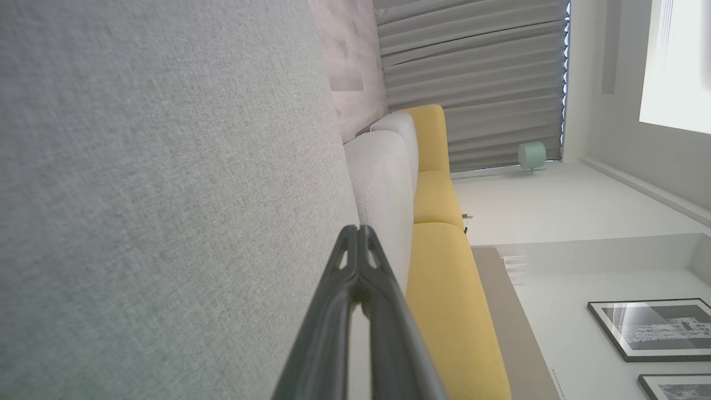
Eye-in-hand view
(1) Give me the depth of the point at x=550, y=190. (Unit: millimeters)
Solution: Roughly 2578 mm.
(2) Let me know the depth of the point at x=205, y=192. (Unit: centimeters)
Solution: Roughly 13.8 cm.
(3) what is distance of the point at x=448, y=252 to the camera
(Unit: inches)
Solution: Roughly 54.7 in.
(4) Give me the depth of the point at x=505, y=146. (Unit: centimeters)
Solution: Roughly 338.8 cm.
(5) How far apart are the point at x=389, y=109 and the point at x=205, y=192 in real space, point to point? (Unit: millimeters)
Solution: Roughly 3596 mm.
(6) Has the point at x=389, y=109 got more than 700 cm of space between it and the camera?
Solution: Nope.
